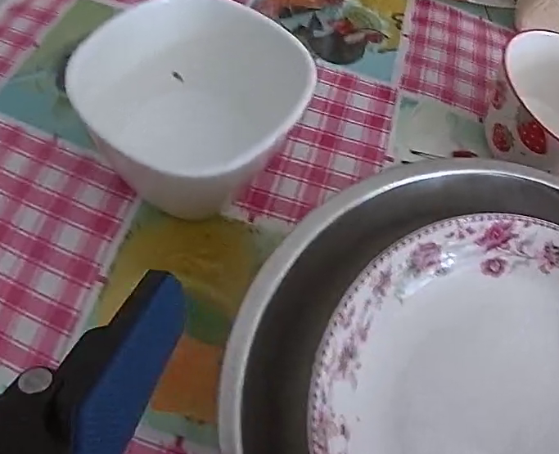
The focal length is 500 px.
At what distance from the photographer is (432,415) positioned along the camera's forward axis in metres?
0.194

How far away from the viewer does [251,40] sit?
0.831 ft

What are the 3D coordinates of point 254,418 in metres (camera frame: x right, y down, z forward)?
(-0.010, 0.063, 0.156)

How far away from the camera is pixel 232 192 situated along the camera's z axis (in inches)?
9.16

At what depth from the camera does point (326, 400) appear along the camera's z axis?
0.168m

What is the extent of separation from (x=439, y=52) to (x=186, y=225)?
22.8 cm

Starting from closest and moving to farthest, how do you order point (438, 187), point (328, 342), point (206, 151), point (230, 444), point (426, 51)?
point (230, 444)
point (328, 342)
point (438, 187)
point (206, 151)
point (426, 51)

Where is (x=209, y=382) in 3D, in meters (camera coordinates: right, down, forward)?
(-0.033, 0.070, 0.217)

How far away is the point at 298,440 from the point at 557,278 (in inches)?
5.78

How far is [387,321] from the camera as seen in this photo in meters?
0.200

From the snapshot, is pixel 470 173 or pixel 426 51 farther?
pixel 426 51

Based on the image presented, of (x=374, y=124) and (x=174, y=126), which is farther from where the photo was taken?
(x=374, y=124)

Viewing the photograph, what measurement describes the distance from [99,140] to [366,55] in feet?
0.686

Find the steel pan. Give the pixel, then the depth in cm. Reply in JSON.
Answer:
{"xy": [251, 361], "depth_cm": 16.5}

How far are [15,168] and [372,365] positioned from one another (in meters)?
0.209

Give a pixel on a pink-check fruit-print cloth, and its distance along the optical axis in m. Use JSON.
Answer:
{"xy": [30, 198], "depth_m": 0.245}

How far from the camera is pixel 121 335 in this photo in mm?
93

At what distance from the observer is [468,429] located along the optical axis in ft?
0.633

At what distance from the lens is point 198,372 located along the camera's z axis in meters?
0.218
